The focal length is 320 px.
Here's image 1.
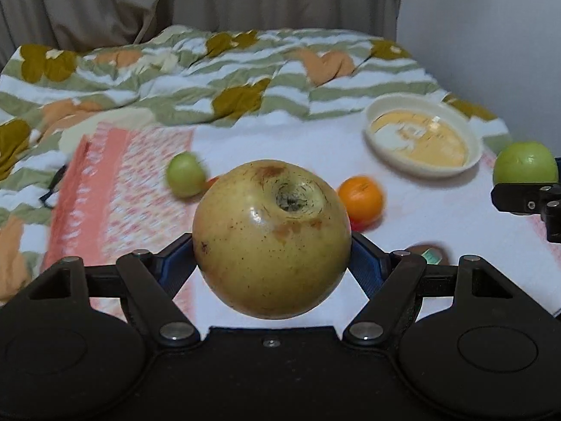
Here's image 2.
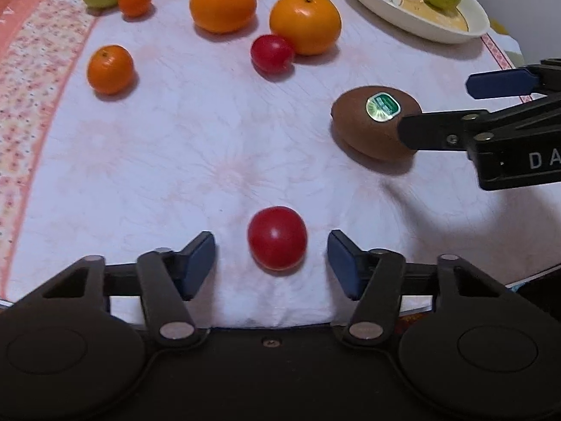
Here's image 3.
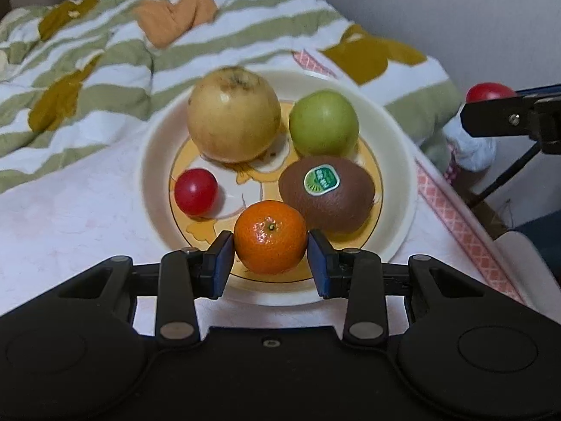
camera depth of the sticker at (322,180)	19.2 cm
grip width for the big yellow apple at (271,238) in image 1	6.2 cm
